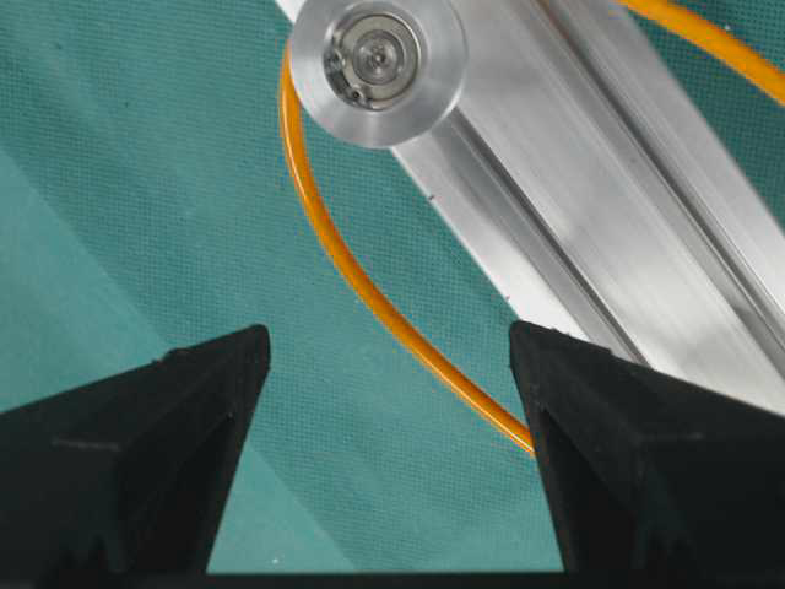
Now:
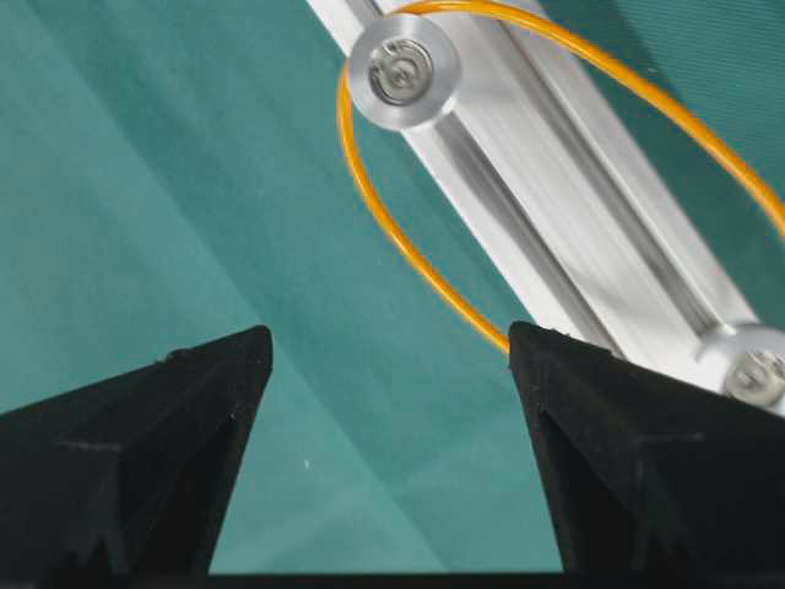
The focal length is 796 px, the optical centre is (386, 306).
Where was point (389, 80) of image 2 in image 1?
[356, 70]
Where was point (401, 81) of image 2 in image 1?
[376, 69]
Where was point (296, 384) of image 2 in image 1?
[251, 461]
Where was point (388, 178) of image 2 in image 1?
[362, 190]
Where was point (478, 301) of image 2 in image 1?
[491, 352]
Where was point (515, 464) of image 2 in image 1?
[543, 558]
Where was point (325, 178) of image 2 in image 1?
[276, 192]
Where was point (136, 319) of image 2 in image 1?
[36, 382]
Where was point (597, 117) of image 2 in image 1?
[665, 105]
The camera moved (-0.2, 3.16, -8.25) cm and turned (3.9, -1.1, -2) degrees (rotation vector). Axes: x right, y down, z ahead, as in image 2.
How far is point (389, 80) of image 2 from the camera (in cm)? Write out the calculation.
Match in image 1: (356, 70)
Lens distortion: small
Corrected for the turn = (356, 70) rotated by (-3.9, 1.1, 2) degrees = (379, 127)
Parallax in y = 127 - 80 = 47 px
Pixels from centre = 127 - 306 = -179 px
Depth = (focal length * move down - pixels from centre * move ahead) / parallax = (796 * 3.16 - (-179) * (-8.25)) / 47 = (2515.36 - 1476.75) / 47 = 1038.61 / 47 = 22.1 cm
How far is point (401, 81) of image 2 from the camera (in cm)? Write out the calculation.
Match in image 1: (376, 69)
Lens distortion: small
Corrected for the turn = (376, 69) rotated by (-3.9, 1.1, 2) degrees = (399, 127)
Parallax in y = 127 - 81 = 46 px
Pixels from centre = 127 - 306 = -179 px
Depth = (focal length * move down - pixels from centre * move ahead) / parallax = (796 * 3.16 - (-179) * (-8.25)) / 46 = (2515.36 - 1476.75) / 46 = 1038.61 / 46 = 22.6 cm
